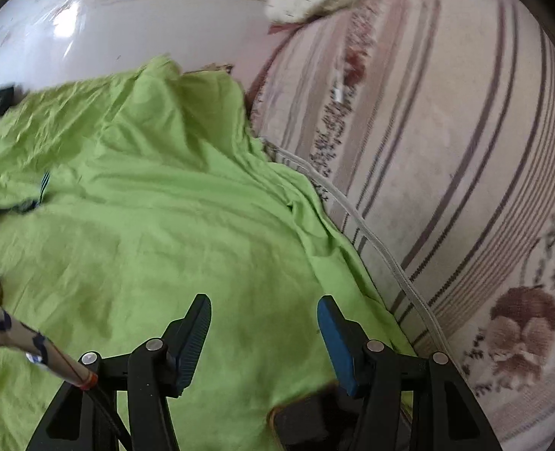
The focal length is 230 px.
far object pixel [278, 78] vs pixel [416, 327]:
Pixel [278, 78]
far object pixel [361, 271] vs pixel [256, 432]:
Pixel [361, 271]
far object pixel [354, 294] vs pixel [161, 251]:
Pixel [161, 251]
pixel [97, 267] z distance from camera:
17.0 centimetres
